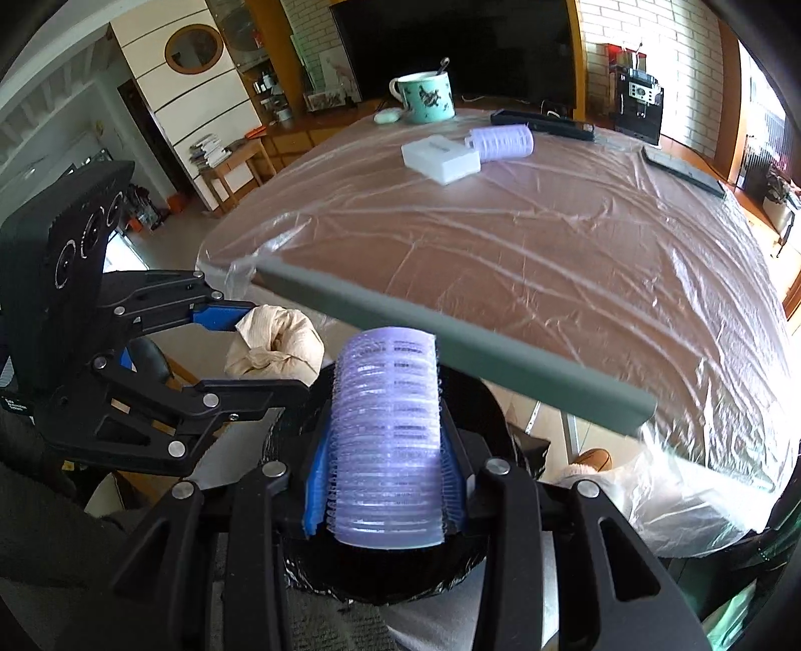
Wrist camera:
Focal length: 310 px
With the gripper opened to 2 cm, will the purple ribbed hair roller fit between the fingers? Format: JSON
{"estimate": false}
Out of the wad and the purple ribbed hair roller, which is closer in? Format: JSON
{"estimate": "purple ribbed hair roller"}
